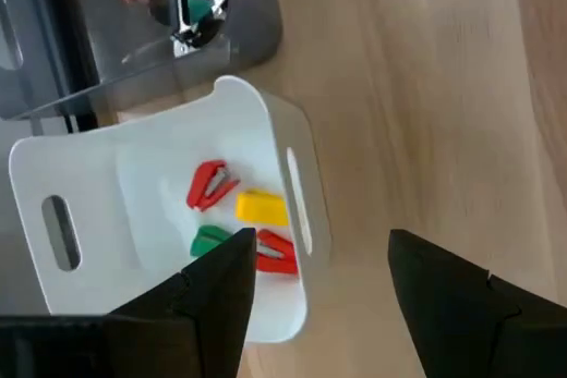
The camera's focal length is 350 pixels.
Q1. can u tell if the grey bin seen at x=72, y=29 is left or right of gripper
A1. left

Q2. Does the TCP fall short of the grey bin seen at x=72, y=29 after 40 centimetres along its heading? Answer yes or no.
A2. No

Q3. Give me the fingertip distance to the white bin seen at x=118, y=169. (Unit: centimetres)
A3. 24.6

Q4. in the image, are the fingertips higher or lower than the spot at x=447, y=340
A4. Higher

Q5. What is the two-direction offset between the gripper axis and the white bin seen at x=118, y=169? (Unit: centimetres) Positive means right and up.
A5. (-16.0, -2.9)

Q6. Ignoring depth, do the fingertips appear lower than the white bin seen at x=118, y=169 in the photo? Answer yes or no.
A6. Yes

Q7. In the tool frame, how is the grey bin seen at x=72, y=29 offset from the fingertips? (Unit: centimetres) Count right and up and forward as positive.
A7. (-19.4, 8.1, 21.5)

